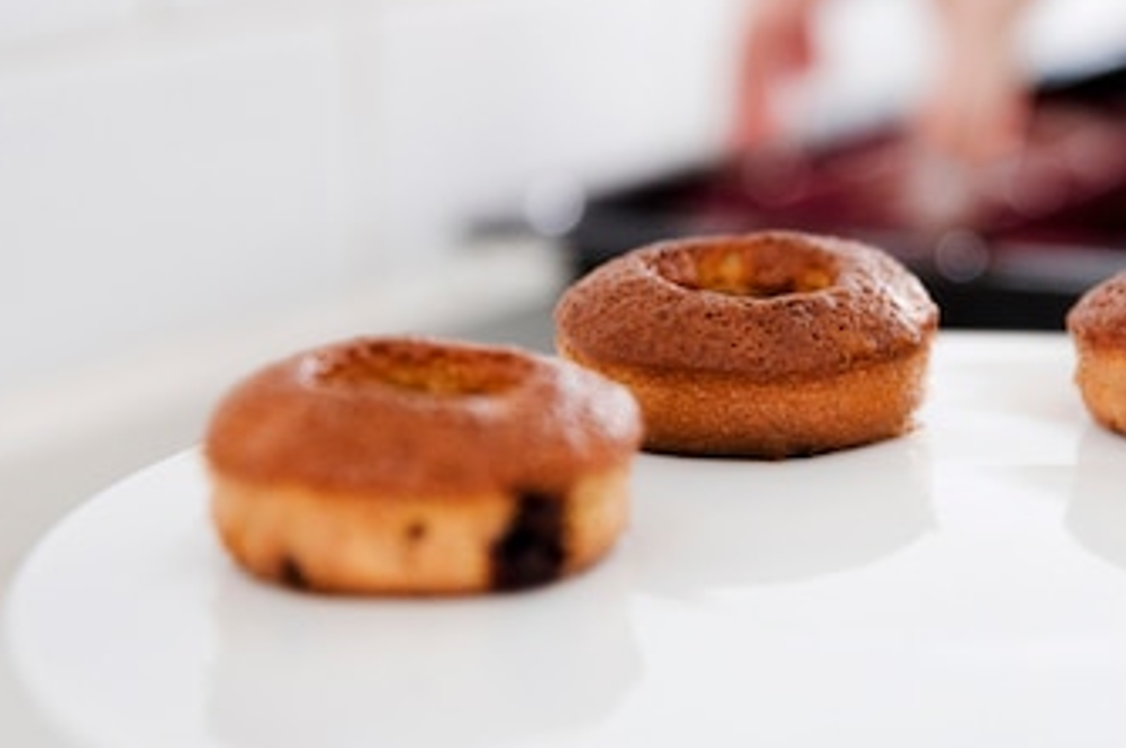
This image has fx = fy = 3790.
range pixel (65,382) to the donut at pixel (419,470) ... 35.1 centimetres
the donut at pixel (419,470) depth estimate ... 66.2 centimetres
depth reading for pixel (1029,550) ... 69.2 centimetres
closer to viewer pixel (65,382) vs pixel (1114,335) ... pixel (1114,335)
